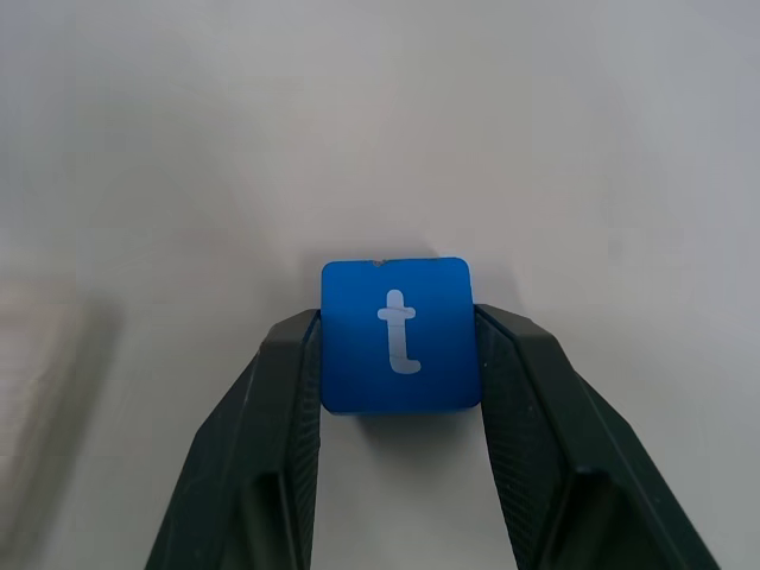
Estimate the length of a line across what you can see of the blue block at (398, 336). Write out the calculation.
Actual size ~ 3.1 cm
Opposite edges: (396, 260), (401, 412)
Size in pixels = sqrt((401 - 396)**2 + (412 - 260)**2) = 152 px
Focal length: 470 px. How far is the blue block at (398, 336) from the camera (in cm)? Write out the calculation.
Depth = focal length * actual size / size in pixels = 470 * 3.1 / 152 = 9.6 cm
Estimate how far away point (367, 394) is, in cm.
9.3
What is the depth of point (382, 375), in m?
0.09
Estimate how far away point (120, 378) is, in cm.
10.5
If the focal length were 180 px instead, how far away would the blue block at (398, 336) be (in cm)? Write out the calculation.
Depth = focal length * actual size / size in pixels = 180 * 3.1 / 152 = 3.7 cm
